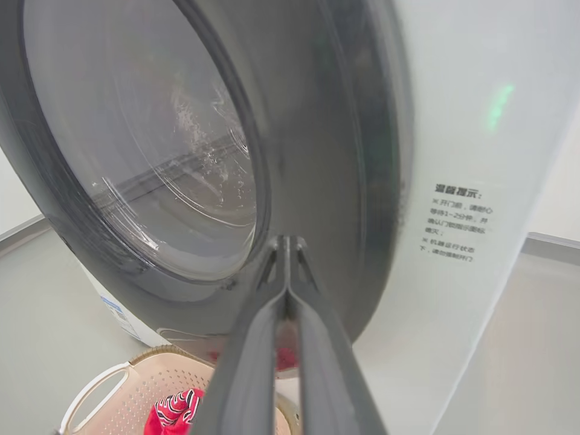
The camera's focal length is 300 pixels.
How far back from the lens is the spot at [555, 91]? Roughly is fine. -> 5 in.
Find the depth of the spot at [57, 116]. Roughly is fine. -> 12 in.
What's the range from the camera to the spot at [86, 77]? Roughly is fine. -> 11 in.
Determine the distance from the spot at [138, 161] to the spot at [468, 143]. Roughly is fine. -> 12 in.
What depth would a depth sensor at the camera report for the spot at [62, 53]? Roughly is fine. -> 10 in.
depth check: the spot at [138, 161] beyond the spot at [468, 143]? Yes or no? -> Yes.
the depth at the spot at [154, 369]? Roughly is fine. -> 15 in.
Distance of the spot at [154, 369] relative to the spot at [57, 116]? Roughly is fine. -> 13 in.
